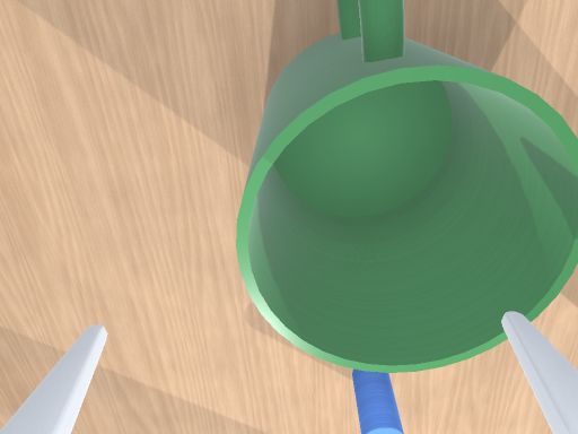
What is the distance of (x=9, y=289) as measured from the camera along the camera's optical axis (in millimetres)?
237

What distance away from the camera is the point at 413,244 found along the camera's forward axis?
0.578 feet

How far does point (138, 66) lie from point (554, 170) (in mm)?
159

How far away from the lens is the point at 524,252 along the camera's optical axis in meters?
0.126

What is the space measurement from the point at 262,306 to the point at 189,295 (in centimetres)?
13.2

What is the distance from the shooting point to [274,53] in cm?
17.9

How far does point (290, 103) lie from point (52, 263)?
18.2 centimetres

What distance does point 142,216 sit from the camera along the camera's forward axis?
0.706 ft

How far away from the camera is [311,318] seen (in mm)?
133

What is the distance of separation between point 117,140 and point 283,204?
0.083 meters

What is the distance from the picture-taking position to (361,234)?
19.4cm

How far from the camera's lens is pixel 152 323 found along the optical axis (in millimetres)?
248

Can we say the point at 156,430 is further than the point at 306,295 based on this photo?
Yes

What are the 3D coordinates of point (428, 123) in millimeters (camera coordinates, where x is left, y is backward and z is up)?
(-61, -188, 41)

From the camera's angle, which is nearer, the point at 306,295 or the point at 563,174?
the point at 563,174

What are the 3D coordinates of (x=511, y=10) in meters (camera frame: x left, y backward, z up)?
(-0.089, -0.171, 0.082)

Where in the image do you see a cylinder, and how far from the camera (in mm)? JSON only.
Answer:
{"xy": [376, 404], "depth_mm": 232}

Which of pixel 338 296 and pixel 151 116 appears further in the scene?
pixel 151 116

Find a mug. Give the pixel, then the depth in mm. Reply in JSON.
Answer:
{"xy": [403, 200], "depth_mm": 205}
